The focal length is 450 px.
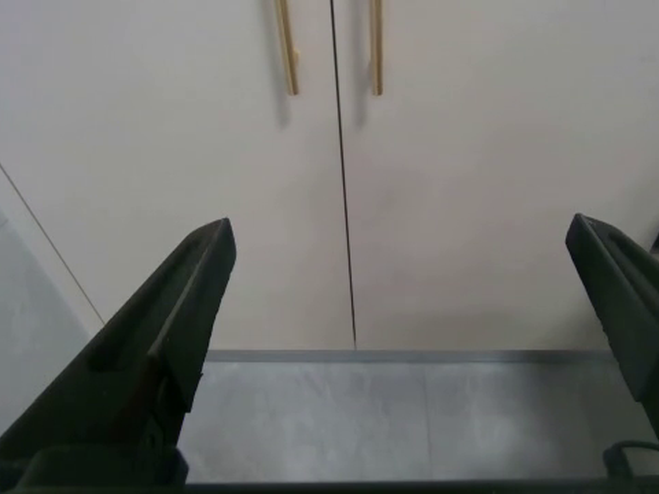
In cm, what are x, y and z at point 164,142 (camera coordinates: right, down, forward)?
(-17.2, -11.0, 48.5)

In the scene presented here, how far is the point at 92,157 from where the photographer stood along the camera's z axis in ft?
1.65

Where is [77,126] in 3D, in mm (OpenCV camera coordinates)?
(-255, -122, 478)

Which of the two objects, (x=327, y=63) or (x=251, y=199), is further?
(x=251, y=199)

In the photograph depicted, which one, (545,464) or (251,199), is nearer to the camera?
(251,199)

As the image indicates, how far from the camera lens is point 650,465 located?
65.2cm

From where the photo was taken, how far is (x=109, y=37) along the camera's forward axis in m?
0.42

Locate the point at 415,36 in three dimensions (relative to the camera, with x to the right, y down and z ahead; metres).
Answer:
(0.078, -0.190, 0.400)

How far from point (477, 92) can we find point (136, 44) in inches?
12.59

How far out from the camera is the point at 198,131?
476 millimetres

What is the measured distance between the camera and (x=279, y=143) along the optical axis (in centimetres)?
48.2

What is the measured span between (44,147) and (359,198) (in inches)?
13.26

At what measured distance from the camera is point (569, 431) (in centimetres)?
70.6

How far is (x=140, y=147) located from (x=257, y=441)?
50.7cm

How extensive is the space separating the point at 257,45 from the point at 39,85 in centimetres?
21.6

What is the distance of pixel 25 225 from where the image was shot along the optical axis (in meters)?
0.57

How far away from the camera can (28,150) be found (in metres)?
0.50

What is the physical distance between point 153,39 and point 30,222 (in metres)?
0.29

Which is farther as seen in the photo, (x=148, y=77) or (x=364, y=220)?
(x=364, y=220)

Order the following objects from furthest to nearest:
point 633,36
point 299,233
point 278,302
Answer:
point 278,302 > point 299,233 > point 633,36

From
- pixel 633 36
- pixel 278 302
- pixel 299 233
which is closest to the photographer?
pixel 633 36

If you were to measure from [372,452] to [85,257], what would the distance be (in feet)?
1.69

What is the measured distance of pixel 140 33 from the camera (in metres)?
0.41
